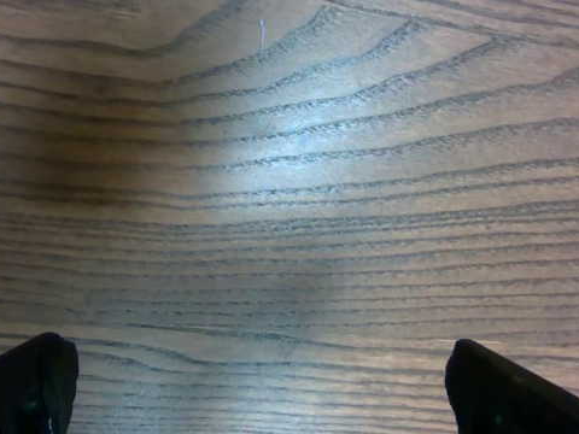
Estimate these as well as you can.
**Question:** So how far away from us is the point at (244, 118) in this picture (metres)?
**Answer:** approx. 0.136 m

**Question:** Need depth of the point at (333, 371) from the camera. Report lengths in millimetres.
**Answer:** approx. 163 mm

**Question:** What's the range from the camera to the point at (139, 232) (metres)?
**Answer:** approx. 0.136 m

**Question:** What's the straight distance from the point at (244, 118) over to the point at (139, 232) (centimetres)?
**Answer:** approx. 5.5 cm

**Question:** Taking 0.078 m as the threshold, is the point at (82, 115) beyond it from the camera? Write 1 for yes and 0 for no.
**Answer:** 1

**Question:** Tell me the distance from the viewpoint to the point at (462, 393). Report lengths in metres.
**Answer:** approx. 0.093 m

